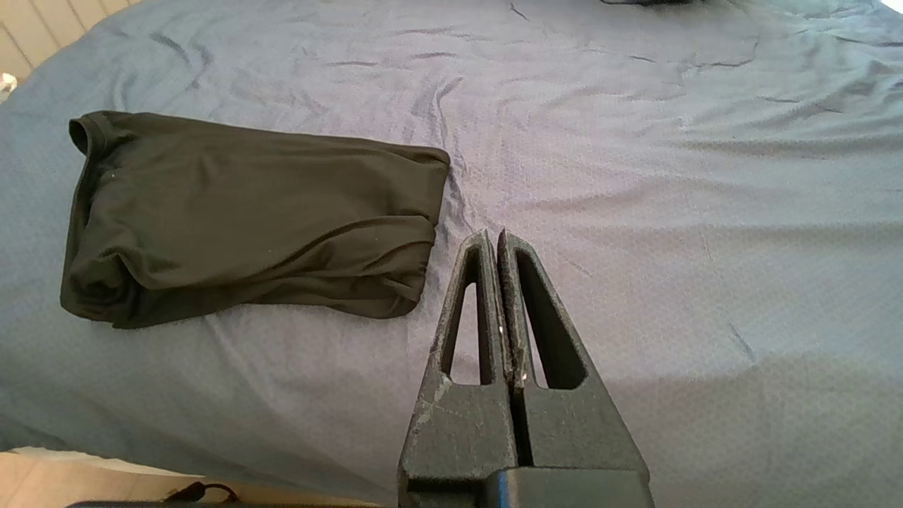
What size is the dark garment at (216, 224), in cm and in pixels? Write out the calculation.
True span ≈ 32.7 cm
Opposite edges: (70, 217), (434, 236)
Apparent span = √((434 - 70)² + (236 - 217)²) = 364 px
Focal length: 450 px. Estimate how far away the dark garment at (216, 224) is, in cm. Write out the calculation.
Distance = focal length · true span / apparent span = 450 · 32.7 / 364 = 40.4 cm
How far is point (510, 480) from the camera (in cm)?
6.6
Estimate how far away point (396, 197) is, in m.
0.444
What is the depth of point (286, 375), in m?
0.380
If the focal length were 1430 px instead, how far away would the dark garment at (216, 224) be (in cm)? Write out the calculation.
Distance = focal length · true span / apparent span = 1430 · 32.7 / 364 = 128.5 cm
